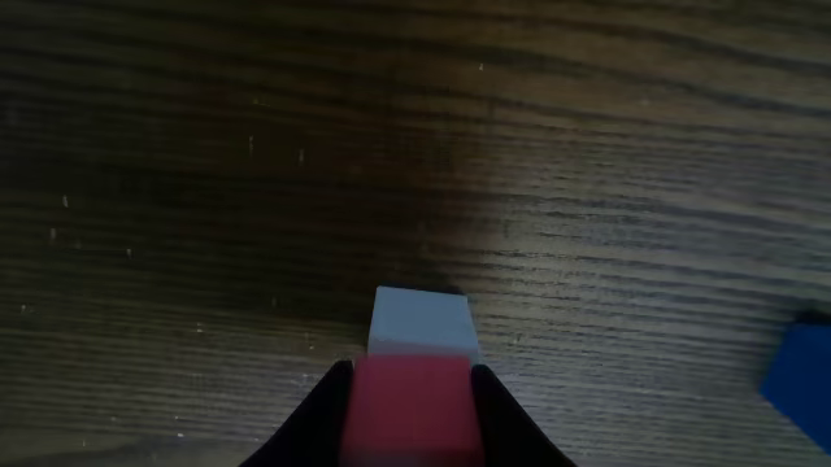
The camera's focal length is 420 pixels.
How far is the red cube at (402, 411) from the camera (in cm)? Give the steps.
Real size: about 2.3 cm
Endpoints: (348, 411), (474, 411)
Size in the image = 474 - 348 = 126 px
Depth = focal length * real size / size in the image = 420 * 2.3 / 126 = 7.7 cm
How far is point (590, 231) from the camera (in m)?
0.114
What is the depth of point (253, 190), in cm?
11.1
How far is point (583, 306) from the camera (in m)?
0.122
